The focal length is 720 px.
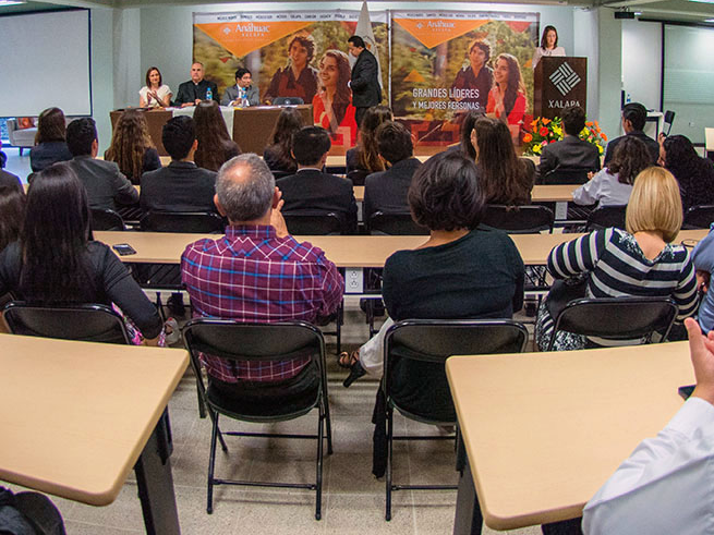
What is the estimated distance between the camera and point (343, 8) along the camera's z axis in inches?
451

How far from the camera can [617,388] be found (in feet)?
5.33

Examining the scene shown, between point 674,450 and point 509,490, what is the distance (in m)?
0.34

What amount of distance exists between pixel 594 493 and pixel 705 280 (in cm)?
206

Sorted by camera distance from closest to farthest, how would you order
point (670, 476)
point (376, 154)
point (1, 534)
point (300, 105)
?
1. point (670, 476)
2. point (1, 534)
3. point (376, 154)
4. point (300, 105)

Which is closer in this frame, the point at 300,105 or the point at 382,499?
the point at 382,499

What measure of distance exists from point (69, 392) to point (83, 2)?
430 inches

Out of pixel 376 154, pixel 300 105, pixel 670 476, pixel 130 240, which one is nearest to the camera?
pixel 670 476

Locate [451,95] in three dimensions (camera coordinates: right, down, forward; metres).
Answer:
(1.53, -2.79, 11.61)

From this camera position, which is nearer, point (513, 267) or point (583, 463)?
point (583, 463)

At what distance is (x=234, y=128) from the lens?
727 centimetres

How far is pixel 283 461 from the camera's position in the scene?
9.43 feet

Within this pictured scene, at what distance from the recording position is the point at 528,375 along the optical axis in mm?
1673

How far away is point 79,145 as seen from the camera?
430 centimetres

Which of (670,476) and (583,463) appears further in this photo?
(583,463)

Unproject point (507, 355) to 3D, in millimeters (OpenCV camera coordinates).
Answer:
(363, 212, 1770)

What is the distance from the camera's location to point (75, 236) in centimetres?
233

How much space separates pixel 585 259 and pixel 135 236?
7.08 ft

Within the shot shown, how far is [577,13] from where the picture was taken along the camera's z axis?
12.4m

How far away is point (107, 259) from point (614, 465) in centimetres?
173

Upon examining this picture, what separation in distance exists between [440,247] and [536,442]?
1.02 m

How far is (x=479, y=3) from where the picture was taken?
456 inches

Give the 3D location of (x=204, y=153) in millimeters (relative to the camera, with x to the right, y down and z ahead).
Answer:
(-1057, -795, 4917)
